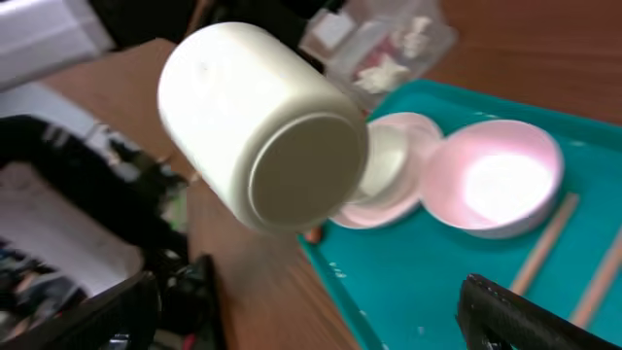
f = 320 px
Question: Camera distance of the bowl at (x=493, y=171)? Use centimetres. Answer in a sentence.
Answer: The camera depth at the bowl at (x=493, y=171) is 33cm.

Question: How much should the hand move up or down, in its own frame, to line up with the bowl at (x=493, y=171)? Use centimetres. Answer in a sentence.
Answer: The up/down move of the end effector in its own frame that lines it up with the bowl at (x=493, y=171) is 7cm down.

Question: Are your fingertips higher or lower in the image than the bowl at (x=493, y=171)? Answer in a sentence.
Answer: In the image, the fingertips appear lower than the bowl at (x=493, y=171).

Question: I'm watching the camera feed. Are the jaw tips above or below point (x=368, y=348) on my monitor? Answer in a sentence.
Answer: The jaw tips appear above point (x=368, y=348) in the photo.

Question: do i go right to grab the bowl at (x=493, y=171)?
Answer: Yes.

